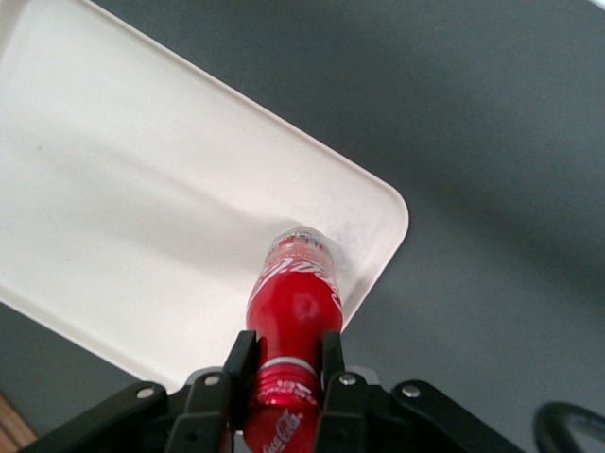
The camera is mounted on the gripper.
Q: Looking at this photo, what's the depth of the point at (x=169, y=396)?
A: It's about 10.7 cm away.
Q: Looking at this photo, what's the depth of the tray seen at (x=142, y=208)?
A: It's about 32.1 cm away.
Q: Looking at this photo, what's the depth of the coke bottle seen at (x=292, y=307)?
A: It's about 16.2 cm away.
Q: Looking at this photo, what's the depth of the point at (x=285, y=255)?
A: It's about 21.2 cm away.
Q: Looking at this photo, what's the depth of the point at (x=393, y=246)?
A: It's about 32.0 cm away.
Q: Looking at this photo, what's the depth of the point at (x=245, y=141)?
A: It's about 31.1 cm away.
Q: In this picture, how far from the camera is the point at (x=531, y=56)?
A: Estimated at 29.9 cm.
